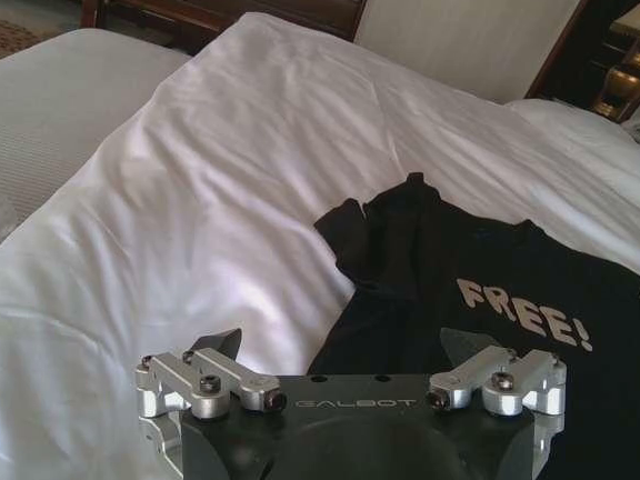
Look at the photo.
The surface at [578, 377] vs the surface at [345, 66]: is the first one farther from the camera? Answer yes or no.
No.
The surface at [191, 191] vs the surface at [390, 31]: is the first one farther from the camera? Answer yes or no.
No.
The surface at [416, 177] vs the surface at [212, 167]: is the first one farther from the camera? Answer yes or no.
Yes.
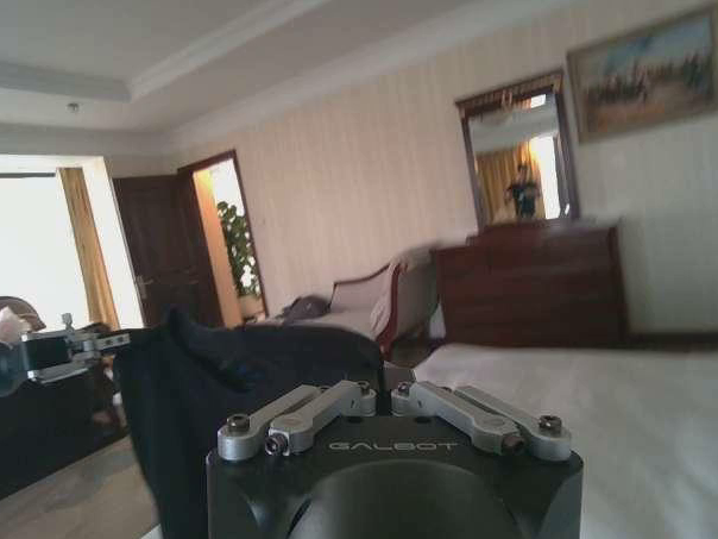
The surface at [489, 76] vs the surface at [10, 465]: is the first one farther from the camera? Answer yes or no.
Yes.
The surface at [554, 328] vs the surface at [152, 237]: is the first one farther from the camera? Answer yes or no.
No.
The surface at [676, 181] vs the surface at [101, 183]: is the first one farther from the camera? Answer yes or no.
No.
